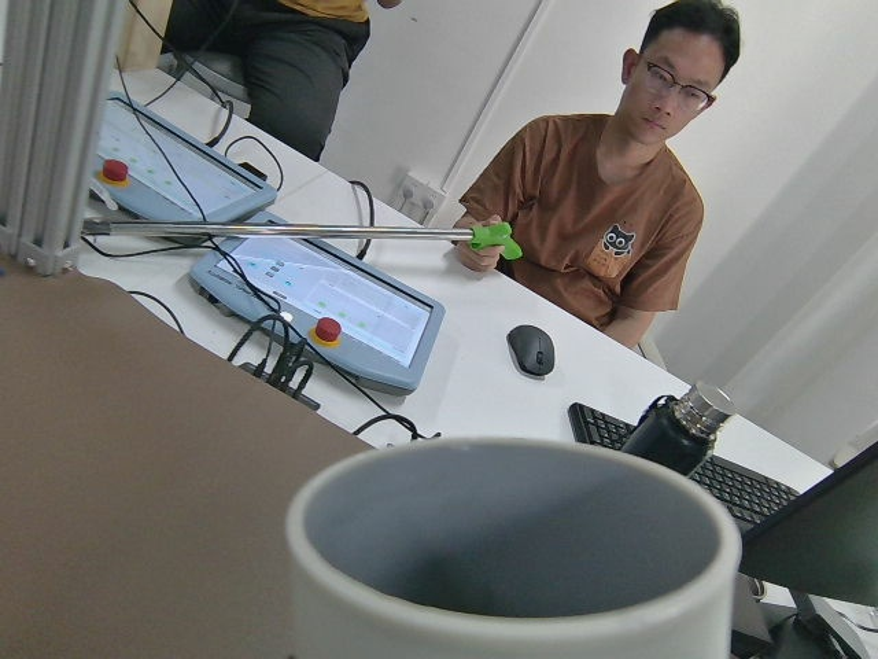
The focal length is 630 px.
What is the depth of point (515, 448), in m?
0.15
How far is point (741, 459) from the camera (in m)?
1.06
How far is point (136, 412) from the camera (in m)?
0.46
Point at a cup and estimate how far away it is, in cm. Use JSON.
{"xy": [441, 548], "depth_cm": 15.9}
